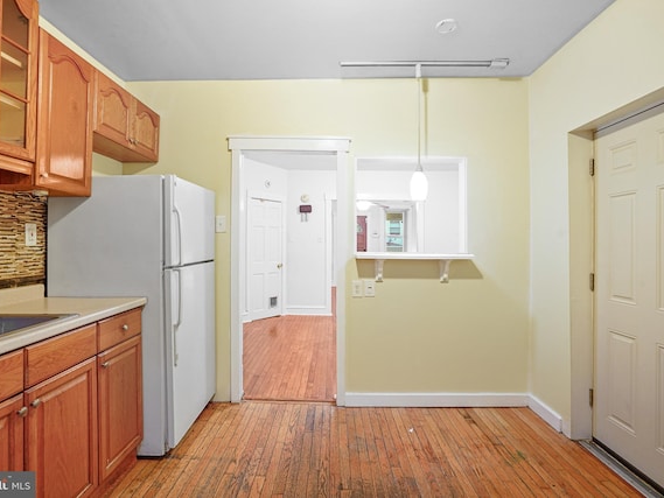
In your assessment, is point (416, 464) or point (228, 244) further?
point (228, 244)

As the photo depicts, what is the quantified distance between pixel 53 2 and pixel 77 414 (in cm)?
209

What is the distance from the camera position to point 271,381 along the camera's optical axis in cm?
305

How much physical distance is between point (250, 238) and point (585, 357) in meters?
4.31

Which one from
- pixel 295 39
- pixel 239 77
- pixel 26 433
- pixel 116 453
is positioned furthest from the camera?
pixel 239 77

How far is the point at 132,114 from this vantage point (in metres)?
2.26

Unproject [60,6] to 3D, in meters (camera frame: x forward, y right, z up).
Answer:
(1.82, -1.47, 1.31)

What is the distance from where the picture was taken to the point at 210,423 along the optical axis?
2.34m

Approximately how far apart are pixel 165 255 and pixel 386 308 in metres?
1.61

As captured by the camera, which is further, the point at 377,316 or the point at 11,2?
the point at 377,316

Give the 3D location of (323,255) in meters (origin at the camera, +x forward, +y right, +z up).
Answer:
(5.85, -0.14, -0.12)

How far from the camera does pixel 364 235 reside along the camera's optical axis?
319cm

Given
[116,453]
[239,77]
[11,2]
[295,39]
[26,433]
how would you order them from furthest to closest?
[239,77]
[295,39]
[116,453]
[11,2]
[26,433]

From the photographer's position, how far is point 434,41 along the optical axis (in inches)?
85.2

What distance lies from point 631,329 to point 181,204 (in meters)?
2.68

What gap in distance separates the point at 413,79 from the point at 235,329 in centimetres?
237

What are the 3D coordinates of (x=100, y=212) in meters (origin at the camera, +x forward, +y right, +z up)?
(1.93, -1.32, 0.21)

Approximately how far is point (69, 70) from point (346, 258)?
1.99m

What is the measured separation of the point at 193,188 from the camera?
2.21 m

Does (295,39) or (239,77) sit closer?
(295,39)

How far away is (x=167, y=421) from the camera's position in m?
1.97

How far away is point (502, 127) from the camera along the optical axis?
2651mm

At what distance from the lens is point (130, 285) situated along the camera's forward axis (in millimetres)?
1934
